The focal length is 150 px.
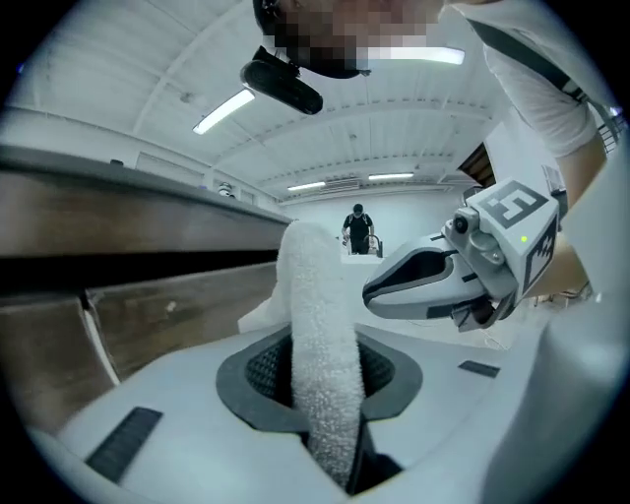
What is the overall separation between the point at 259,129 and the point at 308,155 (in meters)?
1.51

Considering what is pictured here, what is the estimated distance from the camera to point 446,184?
11.661ft

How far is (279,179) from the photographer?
4711mm

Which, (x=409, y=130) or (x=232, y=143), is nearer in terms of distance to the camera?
(x=409, y=130)

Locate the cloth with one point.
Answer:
(319, 326)

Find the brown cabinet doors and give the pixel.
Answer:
[148,316]

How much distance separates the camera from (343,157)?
3.71 meters

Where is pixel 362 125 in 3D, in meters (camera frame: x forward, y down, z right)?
(2.391, -2.572, 0.955)

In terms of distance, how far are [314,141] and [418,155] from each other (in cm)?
265.4

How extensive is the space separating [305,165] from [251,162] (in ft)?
5.69

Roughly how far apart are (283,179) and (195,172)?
2.68 m

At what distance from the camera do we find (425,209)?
4.17 meters

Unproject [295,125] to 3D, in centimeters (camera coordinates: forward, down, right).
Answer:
(241.9, -253.3, -39.1)

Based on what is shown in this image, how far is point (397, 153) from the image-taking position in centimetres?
309.3

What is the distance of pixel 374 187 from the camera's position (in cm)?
467.4

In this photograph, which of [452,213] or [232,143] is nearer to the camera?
[232,143]

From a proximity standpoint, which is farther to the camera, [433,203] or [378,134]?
[433,203]

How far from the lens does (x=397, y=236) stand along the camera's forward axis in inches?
182.35

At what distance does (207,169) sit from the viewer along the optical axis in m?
3.14
